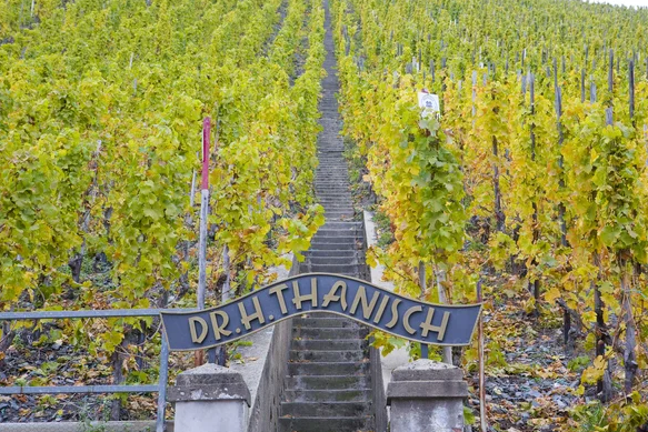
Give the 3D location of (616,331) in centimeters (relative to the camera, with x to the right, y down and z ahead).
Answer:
(252, 99, 571)

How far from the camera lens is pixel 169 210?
21.3 feet

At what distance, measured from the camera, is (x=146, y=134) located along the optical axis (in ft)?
33.2

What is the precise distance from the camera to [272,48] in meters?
28.4

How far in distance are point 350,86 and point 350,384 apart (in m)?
11.1

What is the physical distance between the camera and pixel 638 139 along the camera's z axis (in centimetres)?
887

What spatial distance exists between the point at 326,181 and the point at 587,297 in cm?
1094

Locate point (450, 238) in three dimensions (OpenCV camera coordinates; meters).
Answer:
(1.13, 0.20, 5.95)

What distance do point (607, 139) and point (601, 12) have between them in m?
50.1

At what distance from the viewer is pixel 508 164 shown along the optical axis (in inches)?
359

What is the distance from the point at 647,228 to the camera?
21.2 feet

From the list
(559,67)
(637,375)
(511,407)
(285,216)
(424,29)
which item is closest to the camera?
(637,375)

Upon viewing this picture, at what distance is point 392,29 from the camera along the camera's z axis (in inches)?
1231

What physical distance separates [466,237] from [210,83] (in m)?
7.51

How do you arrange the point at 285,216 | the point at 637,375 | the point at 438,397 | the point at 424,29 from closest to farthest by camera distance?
the point at 438,397
the point at 637,375
the point at 285,216
the point at 424,29

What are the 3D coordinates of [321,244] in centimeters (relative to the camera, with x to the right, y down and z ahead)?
(-4, 54, 1235)

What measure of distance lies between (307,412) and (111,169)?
16.3 ft

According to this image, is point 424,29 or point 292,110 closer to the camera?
point 292,110

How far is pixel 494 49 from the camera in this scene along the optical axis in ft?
78.2

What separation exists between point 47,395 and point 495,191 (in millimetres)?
7018

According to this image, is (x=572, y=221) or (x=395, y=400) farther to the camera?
(x=572, y=221)

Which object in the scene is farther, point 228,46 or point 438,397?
point 228,46

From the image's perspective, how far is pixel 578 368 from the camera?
24.4ft
